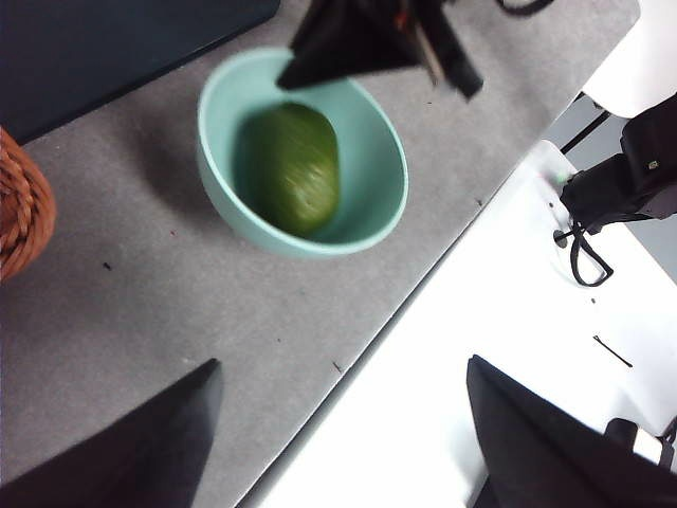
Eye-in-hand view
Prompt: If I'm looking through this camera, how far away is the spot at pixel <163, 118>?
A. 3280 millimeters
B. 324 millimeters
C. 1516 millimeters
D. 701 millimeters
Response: B

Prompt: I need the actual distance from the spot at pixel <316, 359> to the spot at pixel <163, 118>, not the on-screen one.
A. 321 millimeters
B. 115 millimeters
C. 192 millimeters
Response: C

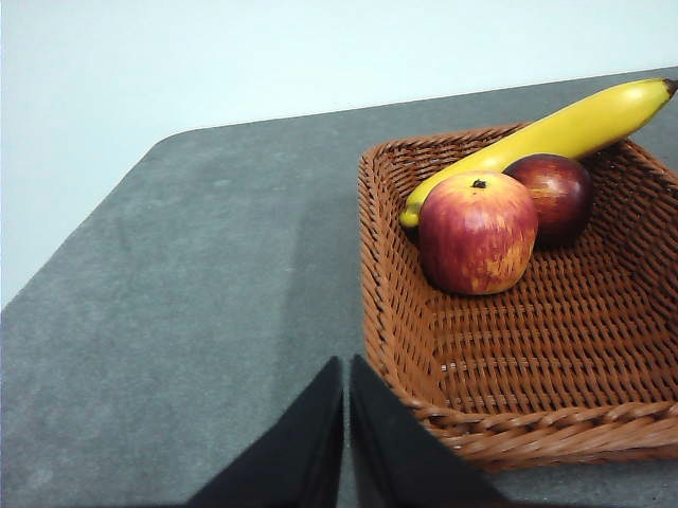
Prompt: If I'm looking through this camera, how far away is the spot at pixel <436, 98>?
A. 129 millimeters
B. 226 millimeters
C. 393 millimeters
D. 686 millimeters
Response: D

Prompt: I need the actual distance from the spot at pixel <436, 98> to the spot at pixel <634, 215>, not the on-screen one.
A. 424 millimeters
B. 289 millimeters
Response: A

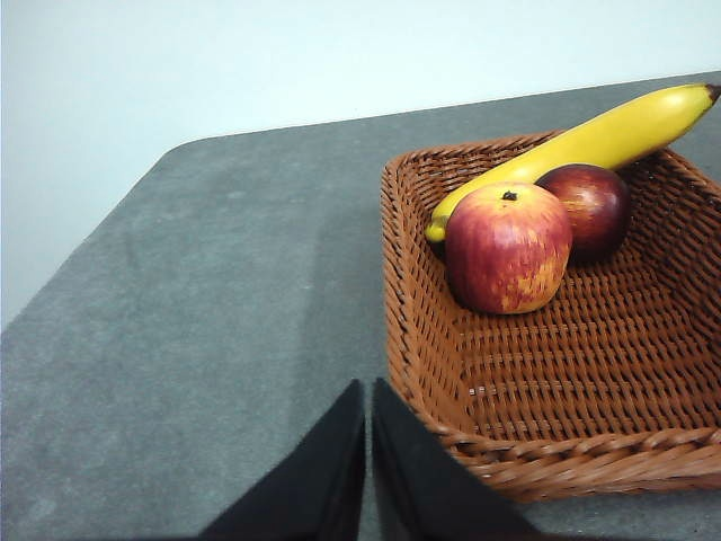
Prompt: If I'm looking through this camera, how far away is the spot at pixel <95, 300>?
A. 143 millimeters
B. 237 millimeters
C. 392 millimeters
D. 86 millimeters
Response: C

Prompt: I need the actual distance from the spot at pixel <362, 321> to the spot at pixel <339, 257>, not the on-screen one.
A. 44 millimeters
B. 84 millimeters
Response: B

